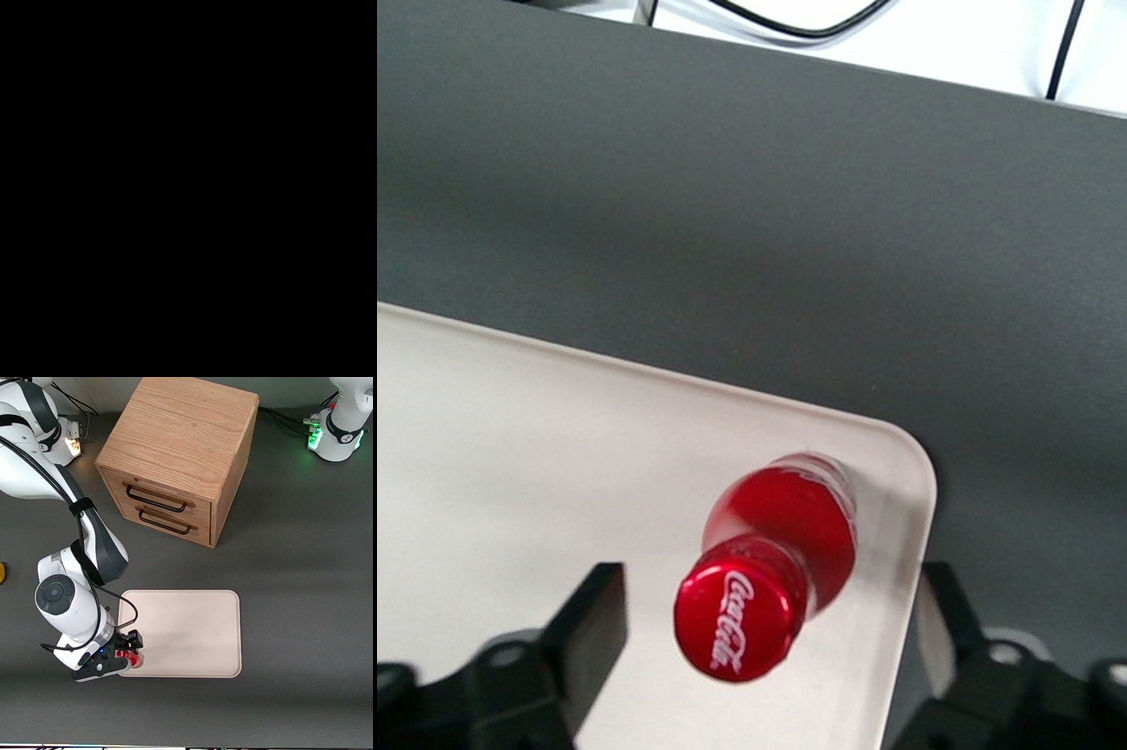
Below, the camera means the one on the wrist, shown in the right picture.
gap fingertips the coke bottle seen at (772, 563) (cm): 3
